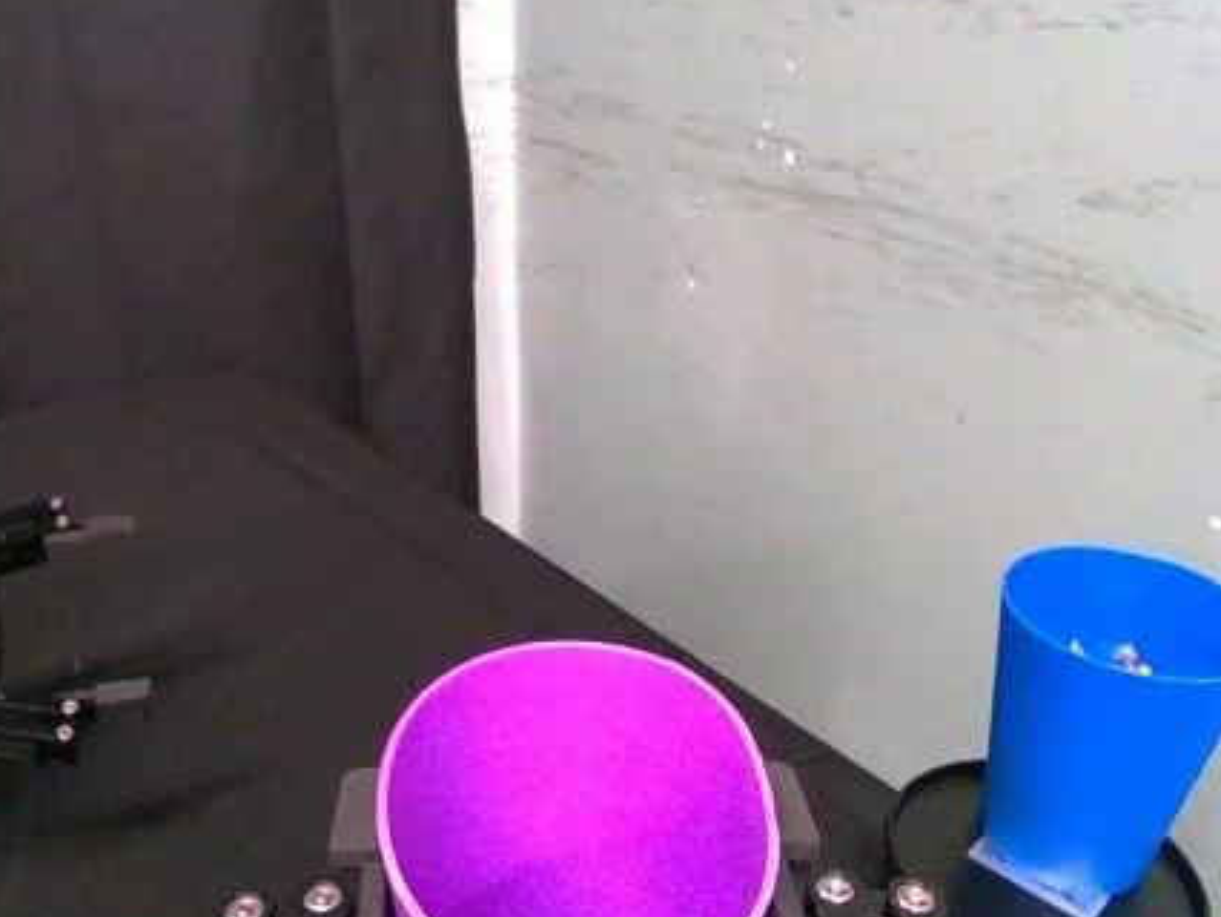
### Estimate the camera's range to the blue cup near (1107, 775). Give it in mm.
287 mm

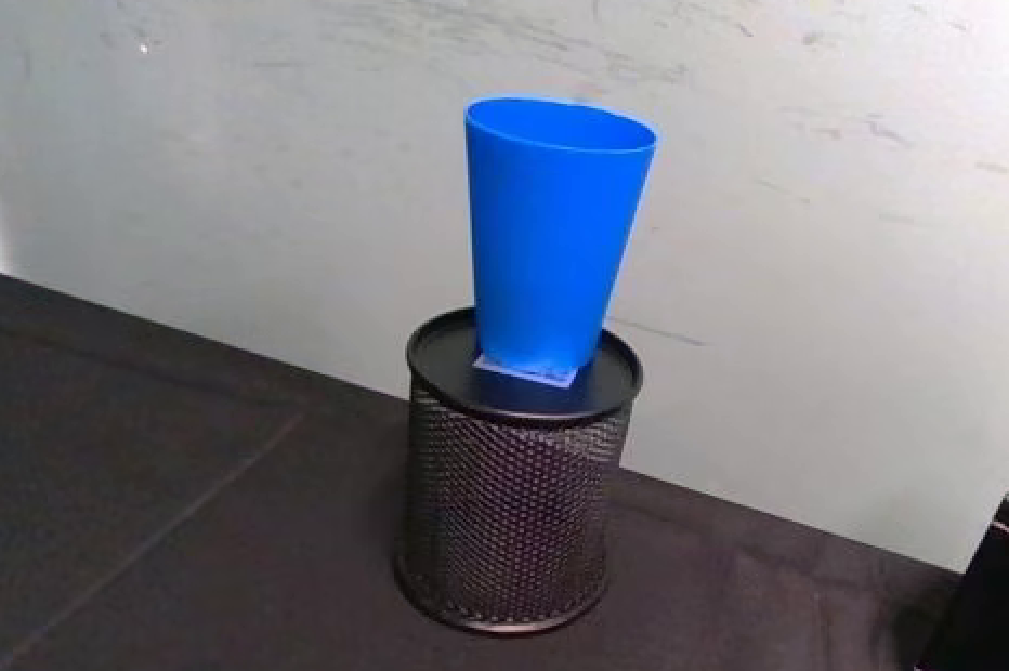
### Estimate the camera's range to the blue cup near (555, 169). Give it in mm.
253 mm

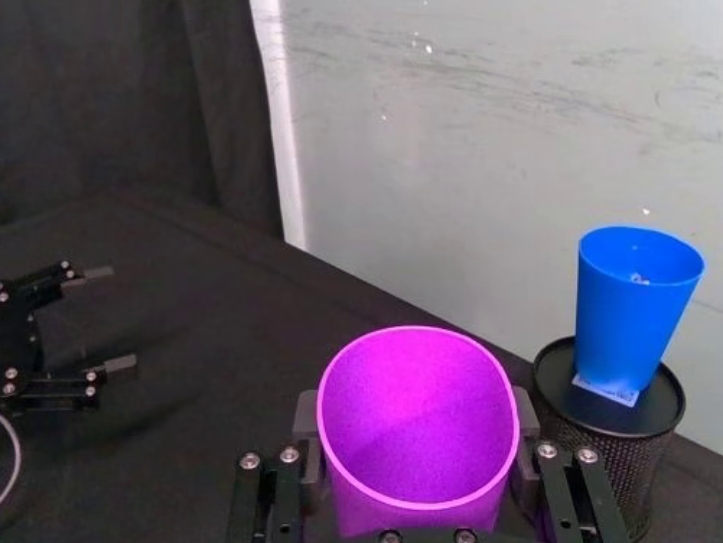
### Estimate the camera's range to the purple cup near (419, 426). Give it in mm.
174 mm

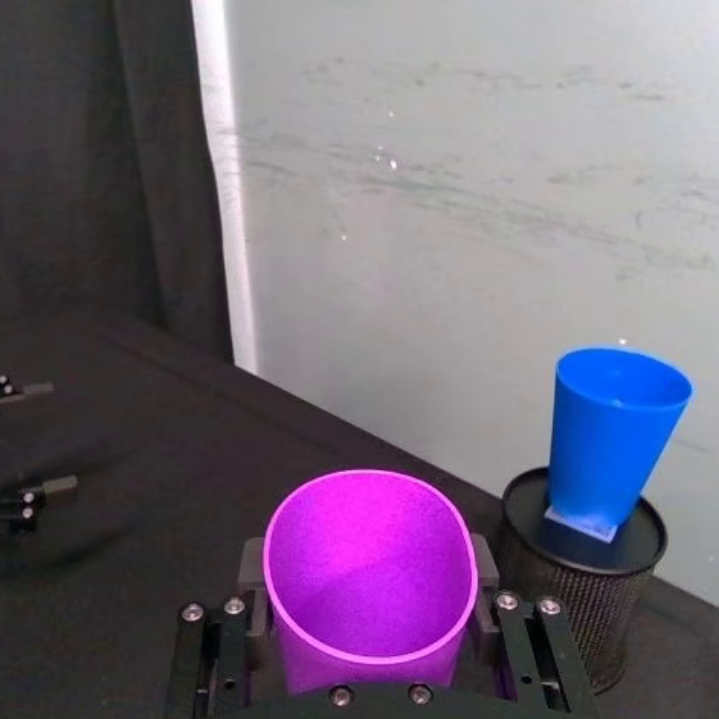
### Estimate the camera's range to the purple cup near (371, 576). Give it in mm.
174 mm

